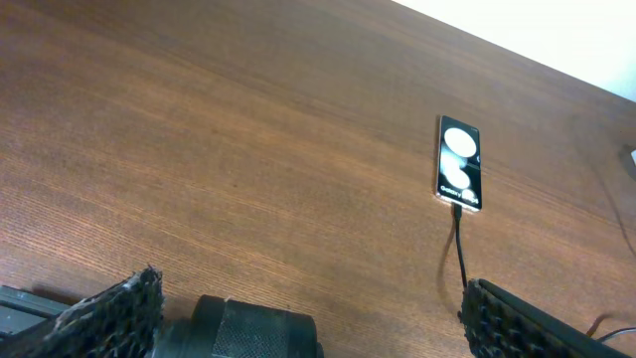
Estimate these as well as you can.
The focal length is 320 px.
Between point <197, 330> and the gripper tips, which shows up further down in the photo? Point <197, 330>.
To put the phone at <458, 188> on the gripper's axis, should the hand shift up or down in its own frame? Down.
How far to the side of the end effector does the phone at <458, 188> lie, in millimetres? Right: 202 millimetres.
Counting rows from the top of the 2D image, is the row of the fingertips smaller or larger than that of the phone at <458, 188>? Larger.
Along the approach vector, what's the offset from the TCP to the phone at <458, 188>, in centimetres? 34.2 centimetres.
